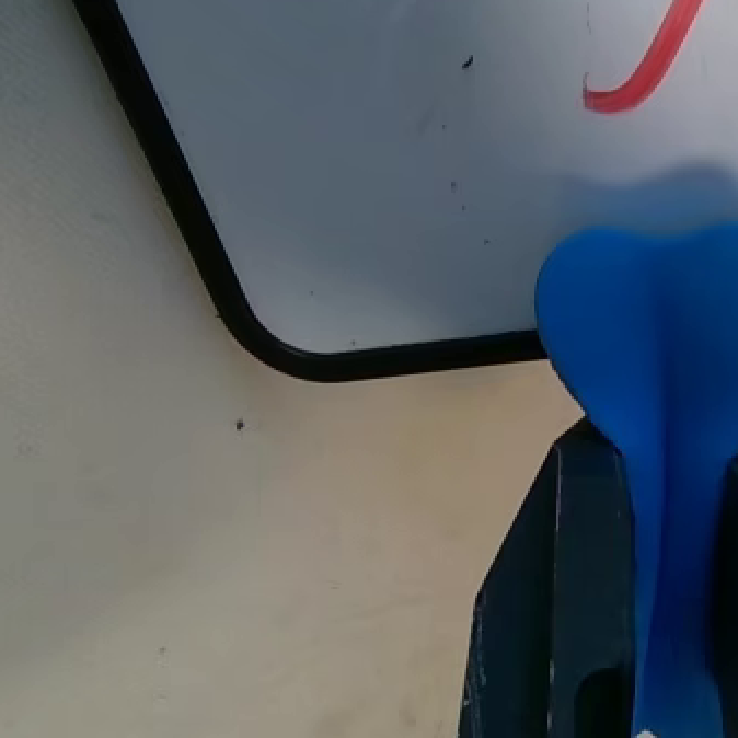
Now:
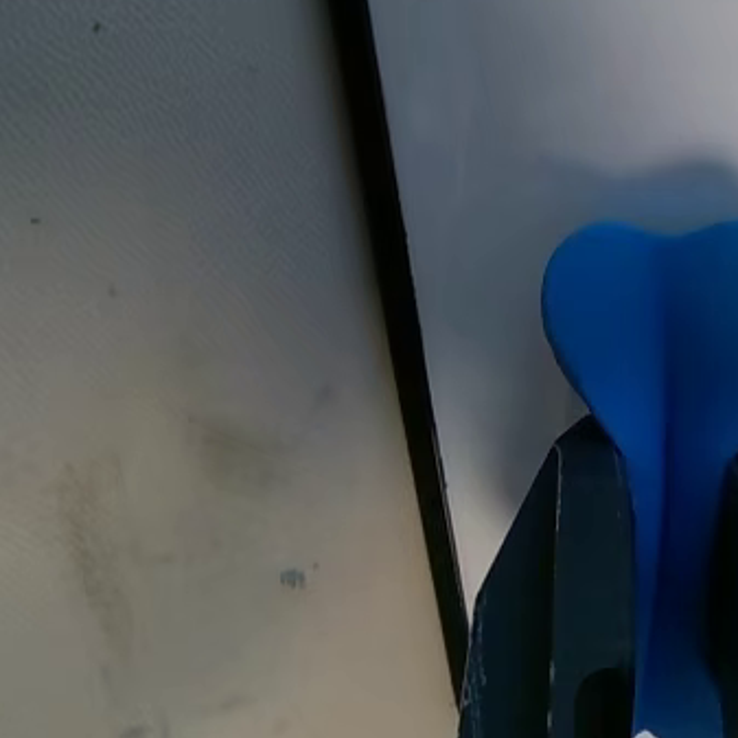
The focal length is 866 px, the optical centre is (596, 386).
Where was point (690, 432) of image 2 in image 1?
moved
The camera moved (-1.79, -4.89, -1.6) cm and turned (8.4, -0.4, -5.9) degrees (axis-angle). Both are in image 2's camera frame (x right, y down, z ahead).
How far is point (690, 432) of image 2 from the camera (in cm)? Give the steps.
Match in image 1: it moved, so can't triangulate
Depth ≈ 10.3 cm
